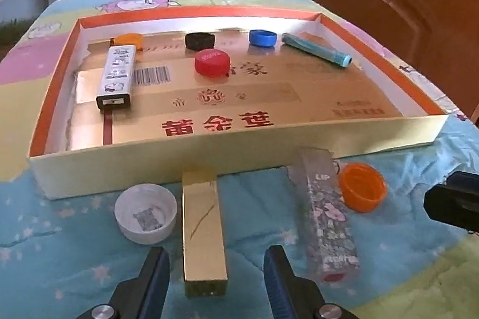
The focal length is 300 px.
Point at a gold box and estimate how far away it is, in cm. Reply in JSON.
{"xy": [203, 226], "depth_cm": 13.3}
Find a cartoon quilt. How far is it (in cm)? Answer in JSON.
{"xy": [25, 251], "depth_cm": 12.6}
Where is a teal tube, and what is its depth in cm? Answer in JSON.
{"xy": [316, 50], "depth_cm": 28.5}
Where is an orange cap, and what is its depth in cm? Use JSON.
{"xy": [362, 187], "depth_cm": 16.7}
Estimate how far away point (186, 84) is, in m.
0.230
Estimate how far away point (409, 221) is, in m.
0.159
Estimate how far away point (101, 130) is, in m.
0.191
